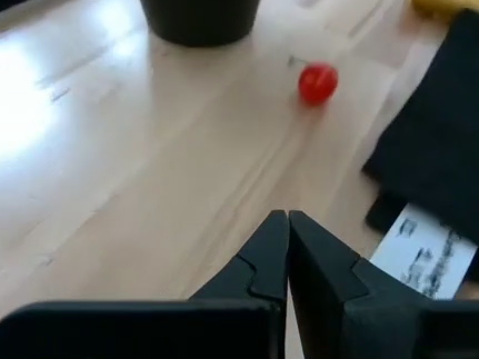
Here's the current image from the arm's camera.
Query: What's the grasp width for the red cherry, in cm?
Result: 2.3
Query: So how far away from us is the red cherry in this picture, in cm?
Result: 21.4
